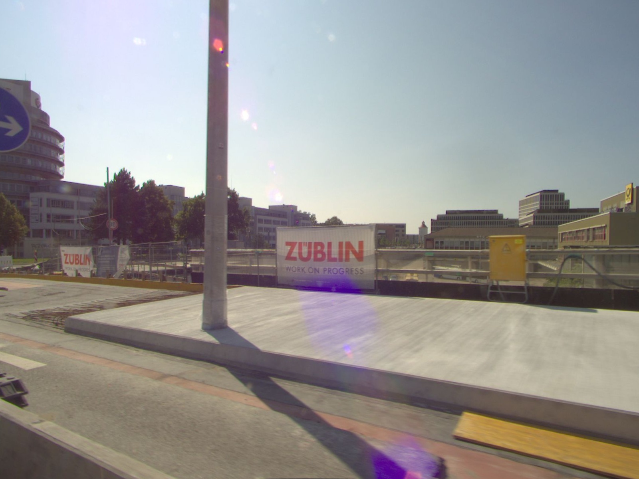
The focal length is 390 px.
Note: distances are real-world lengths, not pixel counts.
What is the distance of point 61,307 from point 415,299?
9212 mm

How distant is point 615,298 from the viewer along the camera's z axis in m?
8.09

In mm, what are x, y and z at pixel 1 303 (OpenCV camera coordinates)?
(-9323, 1806, 11156)

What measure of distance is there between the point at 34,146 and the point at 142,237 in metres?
72.9

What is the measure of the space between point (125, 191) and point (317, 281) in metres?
64.6

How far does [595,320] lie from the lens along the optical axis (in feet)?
22.3

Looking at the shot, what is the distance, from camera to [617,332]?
598 cm

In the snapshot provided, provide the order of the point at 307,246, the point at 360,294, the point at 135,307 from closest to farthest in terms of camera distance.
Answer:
the point at 135,307 → the point at 360,294 → the point at 307,246

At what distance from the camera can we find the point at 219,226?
21.4 feet

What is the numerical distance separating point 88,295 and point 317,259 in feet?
25.0

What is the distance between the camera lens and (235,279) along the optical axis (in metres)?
13.4

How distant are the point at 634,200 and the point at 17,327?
302ft

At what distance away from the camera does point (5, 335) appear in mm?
7095

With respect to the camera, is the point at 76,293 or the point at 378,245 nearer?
the point at 378,245

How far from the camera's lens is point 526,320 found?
675cm

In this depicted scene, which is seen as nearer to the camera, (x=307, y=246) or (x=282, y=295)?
(x=282, y=295)

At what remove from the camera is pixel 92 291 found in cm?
1352

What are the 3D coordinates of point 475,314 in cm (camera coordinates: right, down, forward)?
(287, 134, 732)

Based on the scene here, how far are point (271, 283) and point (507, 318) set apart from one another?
743cm

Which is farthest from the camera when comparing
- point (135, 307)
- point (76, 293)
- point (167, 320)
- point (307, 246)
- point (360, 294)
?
point (76, 293)

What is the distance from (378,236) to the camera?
1076 centimetres

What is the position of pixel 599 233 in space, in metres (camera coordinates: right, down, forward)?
(56.95, -1.18, 81.80)

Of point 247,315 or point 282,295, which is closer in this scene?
point 247,315
